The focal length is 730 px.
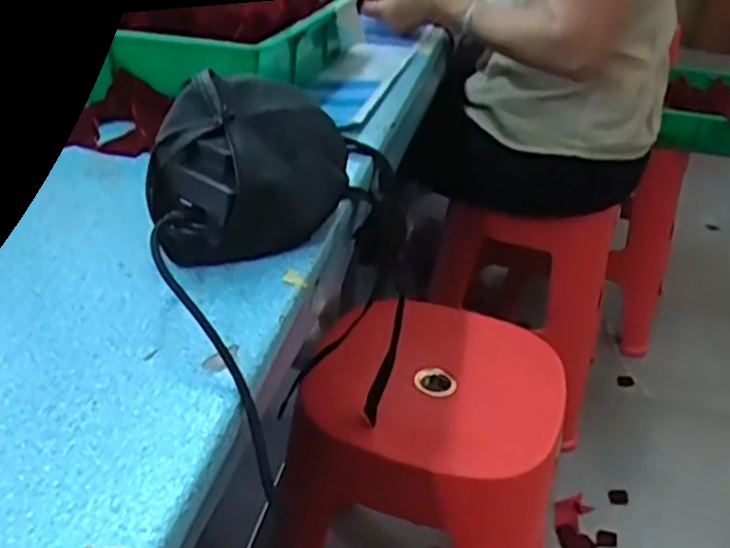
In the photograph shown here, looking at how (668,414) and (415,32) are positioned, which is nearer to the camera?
(415,32)

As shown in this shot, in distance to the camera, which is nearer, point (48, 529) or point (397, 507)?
point (48, 529)

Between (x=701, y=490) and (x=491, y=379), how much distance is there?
0.715 m

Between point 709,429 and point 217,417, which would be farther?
point 709,429

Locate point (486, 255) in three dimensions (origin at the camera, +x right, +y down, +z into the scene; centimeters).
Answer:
(26.6, -4.1, 160.4)

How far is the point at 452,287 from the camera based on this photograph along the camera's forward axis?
171.6 cm

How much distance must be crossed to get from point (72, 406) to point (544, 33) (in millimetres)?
918

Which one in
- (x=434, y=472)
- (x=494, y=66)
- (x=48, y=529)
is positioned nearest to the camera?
(x=48, y=529)

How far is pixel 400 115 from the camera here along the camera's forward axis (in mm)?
1013

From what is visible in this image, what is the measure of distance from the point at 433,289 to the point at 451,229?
236mm

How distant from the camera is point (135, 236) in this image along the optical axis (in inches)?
21.18

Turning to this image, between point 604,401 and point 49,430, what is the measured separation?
1.381 metres

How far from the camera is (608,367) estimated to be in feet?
5.475

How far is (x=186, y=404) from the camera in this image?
0.387 metres

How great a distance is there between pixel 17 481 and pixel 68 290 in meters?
0.162

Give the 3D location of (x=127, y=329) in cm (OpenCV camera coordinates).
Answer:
(-14.3, 3.4, 44.1)

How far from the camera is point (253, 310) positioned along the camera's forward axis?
468mm

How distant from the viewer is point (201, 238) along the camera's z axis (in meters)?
0.492

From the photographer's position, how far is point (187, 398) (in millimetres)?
391

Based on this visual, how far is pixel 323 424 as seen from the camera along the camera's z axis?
2.441 feet

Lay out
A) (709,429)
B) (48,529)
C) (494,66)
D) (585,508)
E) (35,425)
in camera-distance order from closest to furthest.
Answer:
(48,529), (35,425), (494,66), (585,508), (709,429)

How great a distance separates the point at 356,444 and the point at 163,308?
32.8cm

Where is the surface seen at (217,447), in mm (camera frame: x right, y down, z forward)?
(-74, 87, 367)
